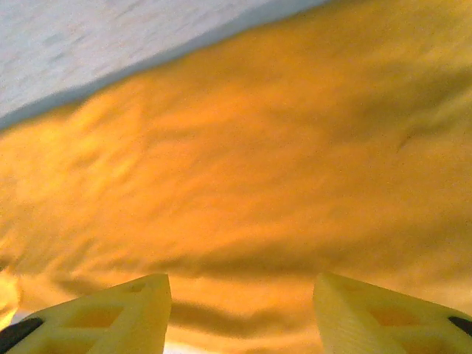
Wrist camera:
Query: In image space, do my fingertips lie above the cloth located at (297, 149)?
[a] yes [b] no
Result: b
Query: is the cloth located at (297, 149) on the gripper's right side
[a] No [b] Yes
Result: b
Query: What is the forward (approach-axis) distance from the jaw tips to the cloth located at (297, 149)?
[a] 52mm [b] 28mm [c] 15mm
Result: a
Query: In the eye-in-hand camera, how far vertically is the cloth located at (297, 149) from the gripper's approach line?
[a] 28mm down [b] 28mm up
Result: b
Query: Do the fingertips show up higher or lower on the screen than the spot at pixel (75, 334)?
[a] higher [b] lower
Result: a
